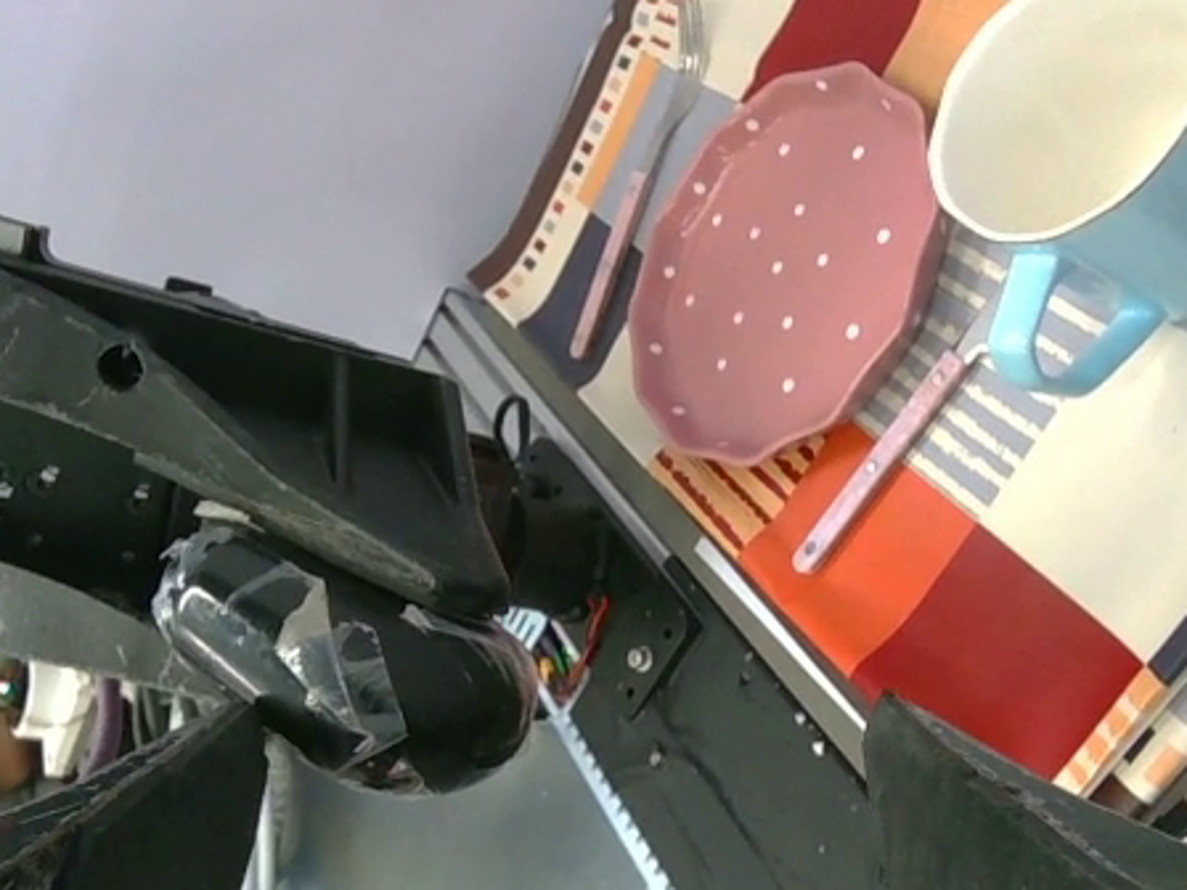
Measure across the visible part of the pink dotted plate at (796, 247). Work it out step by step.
True span: about 19.0 cm
Edge pixels: (679, 445), (904, 92)
Span in pixels = sqrt((904 - 679)^2 + (445 - 92)^2) = 419 px
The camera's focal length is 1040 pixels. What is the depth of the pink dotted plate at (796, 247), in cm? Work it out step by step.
Distance = focal length * true span / span in pixels = 1040 * 19.0 / 419 = 47.2 cm
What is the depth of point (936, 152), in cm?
31.9
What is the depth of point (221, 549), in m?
0.16
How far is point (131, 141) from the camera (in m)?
0.64
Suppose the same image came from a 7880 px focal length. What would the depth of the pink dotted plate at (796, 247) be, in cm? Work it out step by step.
Distance = focal length * true span / span in pixels = 7880 * 19.0 / 419 = 357.3 cm
